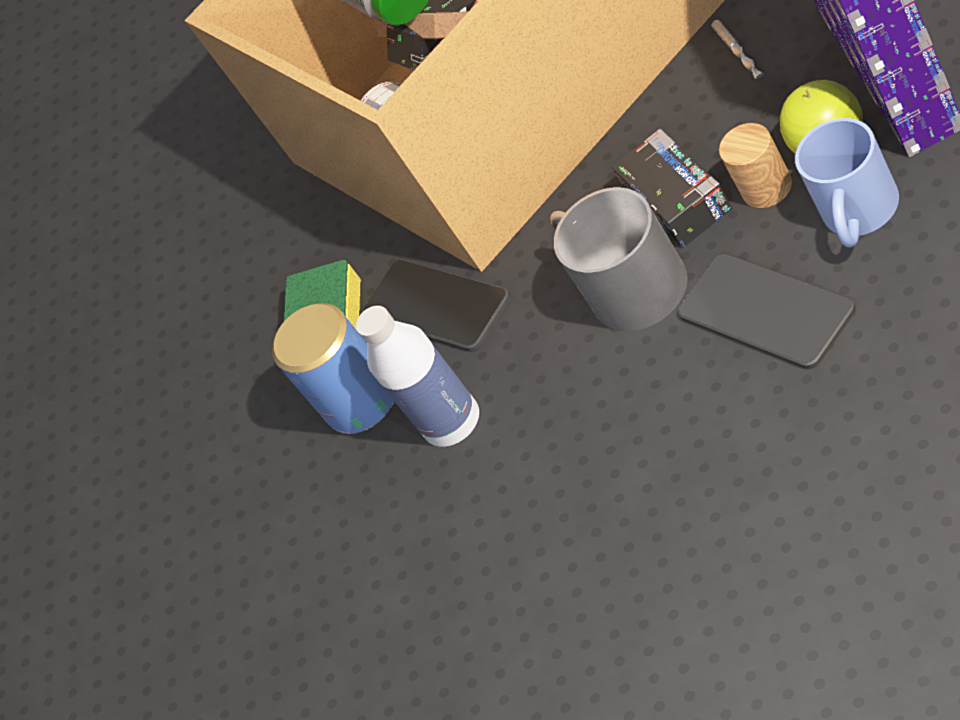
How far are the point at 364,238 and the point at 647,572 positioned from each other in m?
0.525

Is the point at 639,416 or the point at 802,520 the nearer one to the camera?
the point at 802,520

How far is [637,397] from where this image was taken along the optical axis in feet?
6.318

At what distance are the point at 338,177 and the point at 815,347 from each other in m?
0.558

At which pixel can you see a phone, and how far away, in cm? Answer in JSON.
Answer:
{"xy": [440, 303], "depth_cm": 207.5}

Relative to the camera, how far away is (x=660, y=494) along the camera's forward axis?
185.8cm

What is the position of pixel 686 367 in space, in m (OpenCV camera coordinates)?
(0.177, 0.006, 1.922)

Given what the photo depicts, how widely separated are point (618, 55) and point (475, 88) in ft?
0.571

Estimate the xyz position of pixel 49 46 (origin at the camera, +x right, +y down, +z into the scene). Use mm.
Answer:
(-496, -361, 2578)

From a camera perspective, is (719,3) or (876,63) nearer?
(876,63)

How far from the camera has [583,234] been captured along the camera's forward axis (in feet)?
6.498

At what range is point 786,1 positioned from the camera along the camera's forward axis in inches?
83.46

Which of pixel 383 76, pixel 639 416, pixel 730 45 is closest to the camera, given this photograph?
pixel 639 416

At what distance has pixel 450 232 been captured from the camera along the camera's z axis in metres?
2.052

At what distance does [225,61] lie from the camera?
7.024 feet

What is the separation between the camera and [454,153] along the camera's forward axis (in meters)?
2.003

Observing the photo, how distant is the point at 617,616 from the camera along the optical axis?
71.16 inches

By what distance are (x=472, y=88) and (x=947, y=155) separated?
0.418m
